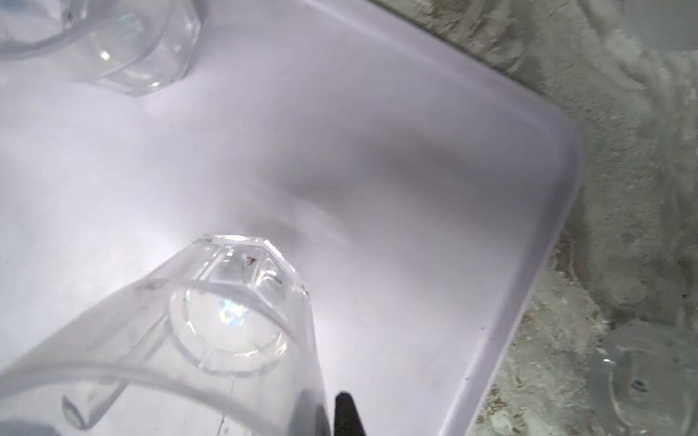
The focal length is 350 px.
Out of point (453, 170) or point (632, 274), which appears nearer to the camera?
point (453, 170)

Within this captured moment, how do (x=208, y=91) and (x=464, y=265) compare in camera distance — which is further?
(x=464, y=265)

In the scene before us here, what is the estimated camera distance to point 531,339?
0.23 meters

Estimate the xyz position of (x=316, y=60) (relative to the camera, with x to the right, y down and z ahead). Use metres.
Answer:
(-0.018, -0.080, 0.188)

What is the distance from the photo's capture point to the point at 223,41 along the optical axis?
0.18 meters

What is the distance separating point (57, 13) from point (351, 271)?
0.20 metres

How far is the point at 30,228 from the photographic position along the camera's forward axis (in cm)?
17.1

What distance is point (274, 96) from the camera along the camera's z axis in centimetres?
18.7

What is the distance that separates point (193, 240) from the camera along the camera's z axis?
0.19 meters

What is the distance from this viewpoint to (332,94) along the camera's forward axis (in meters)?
0.19

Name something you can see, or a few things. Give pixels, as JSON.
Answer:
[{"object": "held clear tumbler", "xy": [194, 370]}]

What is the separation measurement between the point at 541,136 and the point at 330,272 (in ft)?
0.47

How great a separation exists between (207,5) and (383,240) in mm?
150

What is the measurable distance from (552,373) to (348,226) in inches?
6.37

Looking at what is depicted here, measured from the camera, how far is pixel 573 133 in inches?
8.68

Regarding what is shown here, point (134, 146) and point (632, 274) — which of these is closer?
point (134, 146)

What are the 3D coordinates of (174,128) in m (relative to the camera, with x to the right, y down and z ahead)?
(-0.093, -0.044, 0.179)

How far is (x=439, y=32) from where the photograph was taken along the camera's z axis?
0.20 metres
